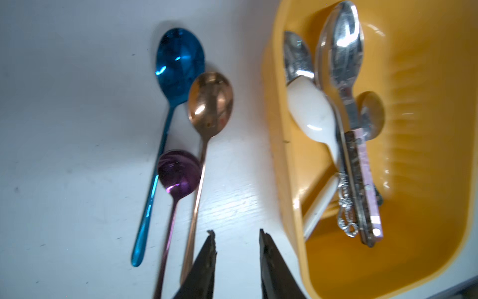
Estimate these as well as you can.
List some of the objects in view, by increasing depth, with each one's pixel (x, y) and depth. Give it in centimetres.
blue metal spoon: [180, 58]; 12.9 cm
silver spoon: [210, 101]; 14.1 cm
purple spoon: [179, 171]; 14.2 cm
silver spoon: [339, 51]; 14.2 cm
silver spoon: [372, 109]; 17.5 cm

